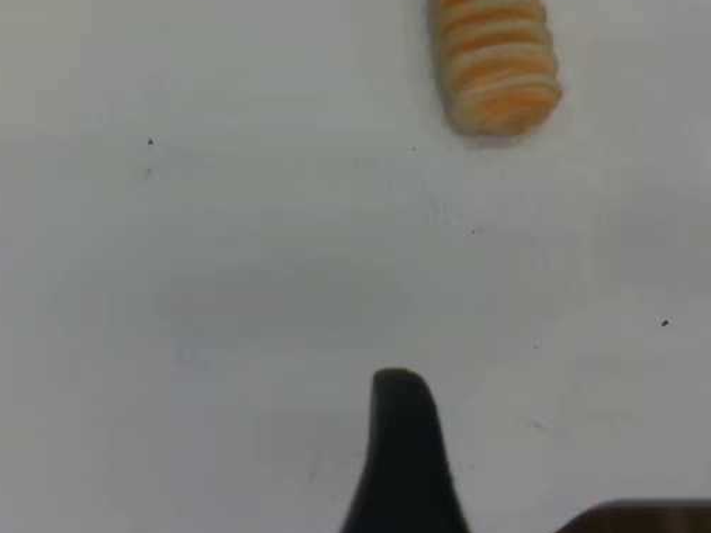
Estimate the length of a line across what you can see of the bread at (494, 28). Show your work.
Real span ≈ 6.2 cm
Opposite edges: (435, 40), (544, 18)
Apparent span = sqrt((544 - 435)^2 + (40 - 18)^2) = 111 px
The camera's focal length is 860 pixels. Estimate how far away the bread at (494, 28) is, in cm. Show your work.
Depth = focal length * real span / apparent span = 860 * 6.2 / 111 = 48.0 cm
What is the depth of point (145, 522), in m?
0.413
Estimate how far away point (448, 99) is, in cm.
51.2
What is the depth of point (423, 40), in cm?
54.6
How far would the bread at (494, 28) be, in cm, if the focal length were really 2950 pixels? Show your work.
Depth = focal length * real span / apparent span = 2950 * 6.2 / 111 = 164.8 cm
